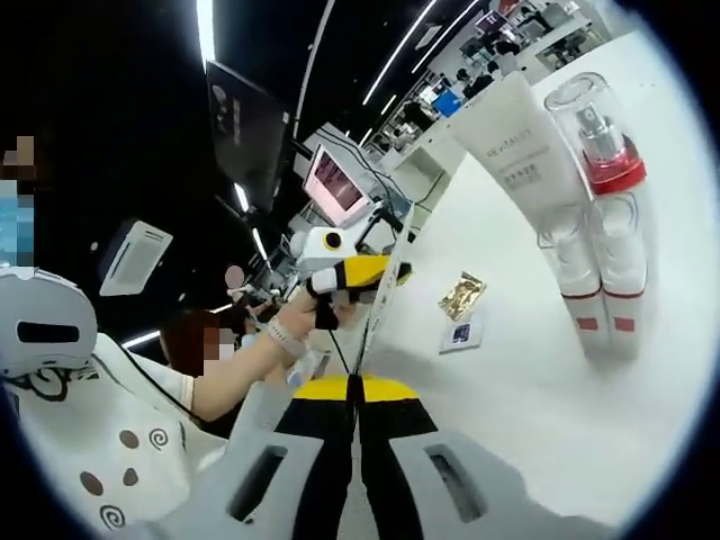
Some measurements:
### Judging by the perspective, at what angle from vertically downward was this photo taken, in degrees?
around 77°

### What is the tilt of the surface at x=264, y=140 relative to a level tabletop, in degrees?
around 88°

